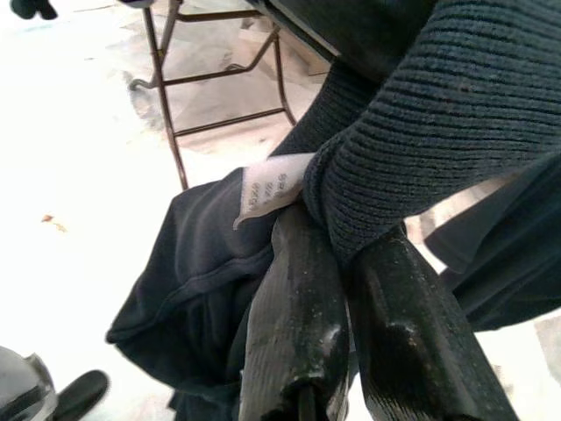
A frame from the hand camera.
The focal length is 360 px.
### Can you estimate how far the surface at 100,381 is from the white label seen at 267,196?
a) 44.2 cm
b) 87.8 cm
b)

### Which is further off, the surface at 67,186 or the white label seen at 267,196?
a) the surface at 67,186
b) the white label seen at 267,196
a)

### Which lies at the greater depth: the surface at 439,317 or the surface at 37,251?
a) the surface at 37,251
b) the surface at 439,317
a)

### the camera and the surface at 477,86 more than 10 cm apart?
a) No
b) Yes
a)

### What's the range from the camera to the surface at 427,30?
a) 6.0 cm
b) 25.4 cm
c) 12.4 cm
a)

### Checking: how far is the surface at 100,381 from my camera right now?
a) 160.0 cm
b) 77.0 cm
b)

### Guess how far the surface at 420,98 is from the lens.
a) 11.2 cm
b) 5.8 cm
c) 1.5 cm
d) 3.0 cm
b)

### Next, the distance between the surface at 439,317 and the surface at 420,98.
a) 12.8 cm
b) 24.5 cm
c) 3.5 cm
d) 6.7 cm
c)

